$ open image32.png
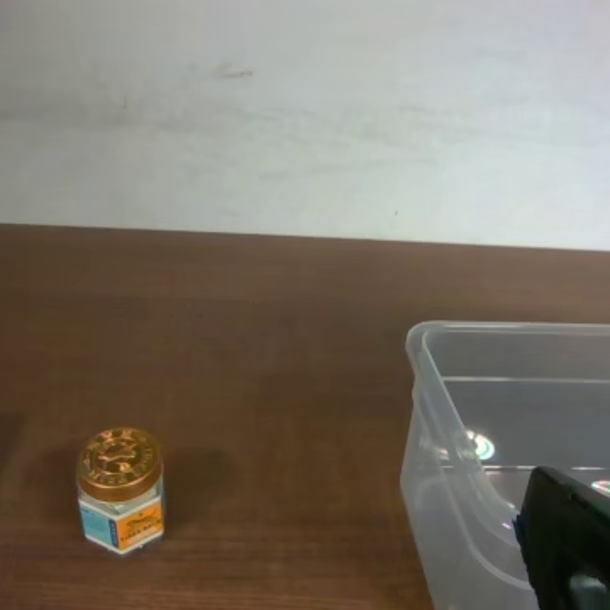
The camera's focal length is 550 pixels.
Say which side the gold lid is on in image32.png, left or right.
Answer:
Left
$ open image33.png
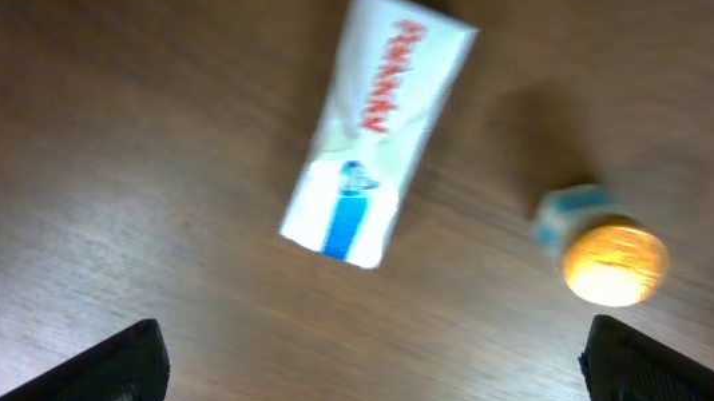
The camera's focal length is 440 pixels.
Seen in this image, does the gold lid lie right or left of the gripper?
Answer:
Right
